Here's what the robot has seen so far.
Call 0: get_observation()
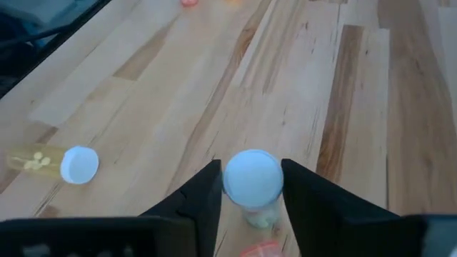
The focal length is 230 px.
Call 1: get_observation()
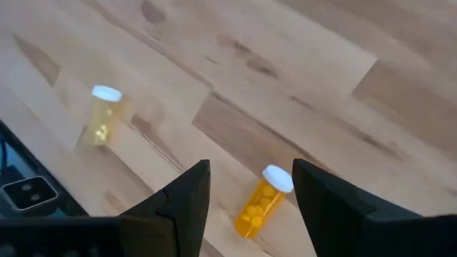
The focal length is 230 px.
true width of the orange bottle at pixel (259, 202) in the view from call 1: 2.3 centimetres
